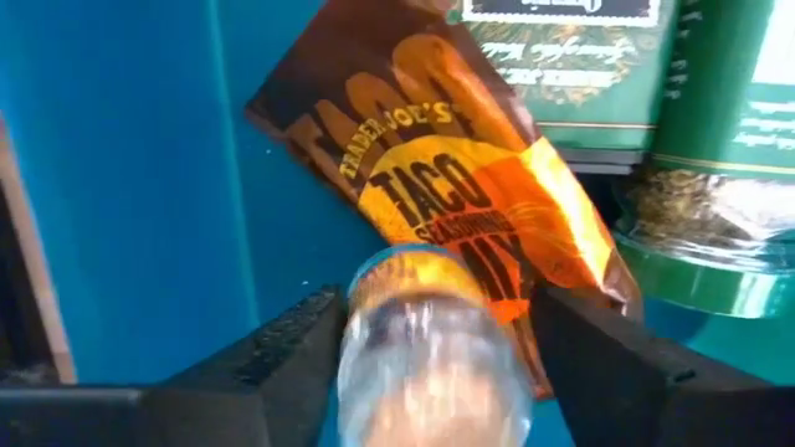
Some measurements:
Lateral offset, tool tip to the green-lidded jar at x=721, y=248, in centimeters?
Around 7 centimeters right.
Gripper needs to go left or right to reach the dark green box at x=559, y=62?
Confirmed: right.
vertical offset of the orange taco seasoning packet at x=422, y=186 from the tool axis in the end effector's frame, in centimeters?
The gripper should go 3 centimeters up.
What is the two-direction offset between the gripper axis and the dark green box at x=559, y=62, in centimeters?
You'd move 3 centimeters right and 6 centimeters up.
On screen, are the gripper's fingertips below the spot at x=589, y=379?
No.
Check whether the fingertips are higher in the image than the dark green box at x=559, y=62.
No.
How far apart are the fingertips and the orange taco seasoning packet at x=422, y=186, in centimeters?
Approximately 3 centimeters.
